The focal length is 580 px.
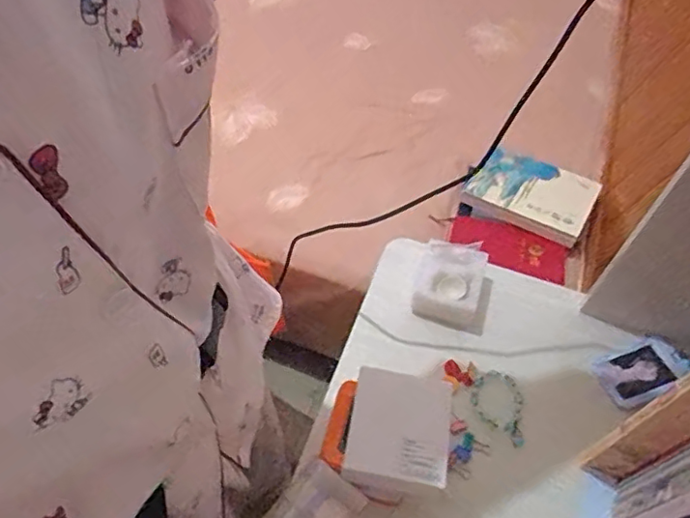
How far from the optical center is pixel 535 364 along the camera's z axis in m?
0.710

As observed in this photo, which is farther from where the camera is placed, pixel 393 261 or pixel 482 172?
pixel 482 172

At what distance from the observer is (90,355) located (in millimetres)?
249

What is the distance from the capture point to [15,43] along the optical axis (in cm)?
18.0

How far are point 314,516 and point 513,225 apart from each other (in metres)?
0.728

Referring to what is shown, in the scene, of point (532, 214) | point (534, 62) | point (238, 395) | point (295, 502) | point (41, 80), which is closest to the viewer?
point (41, 80)

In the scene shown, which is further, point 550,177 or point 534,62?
point 534,62

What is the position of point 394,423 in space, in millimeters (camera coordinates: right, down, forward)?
(46, 151, 529)

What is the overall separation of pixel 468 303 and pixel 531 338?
3.82 inches

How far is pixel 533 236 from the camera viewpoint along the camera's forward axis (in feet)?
3.633

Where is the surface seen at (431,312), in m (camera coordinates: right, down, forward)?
(0.109, 0.068, 0.729)

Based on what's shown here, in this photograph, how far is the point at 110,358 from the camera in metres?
0.262

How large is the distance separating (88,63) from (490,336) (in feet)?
2.042

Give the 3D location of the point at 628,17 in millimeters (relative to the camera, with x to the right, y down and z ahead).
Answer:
(829, -705, 1685)

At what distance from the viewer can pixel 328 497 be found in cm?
57.8

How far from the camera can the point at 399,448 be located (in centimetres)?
51.8

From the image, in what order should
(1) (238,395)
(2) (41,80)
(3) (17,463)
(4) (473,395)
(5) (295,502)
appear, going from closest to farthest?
(2) (41,80) < (3) (17,463) < (1) (238,395) < (5) (295,502) < (4) (473,395)

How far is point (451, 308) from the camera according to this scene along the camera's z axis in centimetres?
72.0

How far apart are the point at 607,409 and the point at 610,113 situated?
101.6 centimetres

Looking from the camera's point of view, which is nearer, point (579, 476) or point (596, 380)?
point (579, 476)

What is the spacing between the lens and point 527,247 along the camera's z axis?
3.642 ft

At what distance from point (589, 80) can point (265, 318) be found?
124.3 centimetres

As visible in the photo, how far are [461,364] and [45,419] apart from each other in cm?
54.7
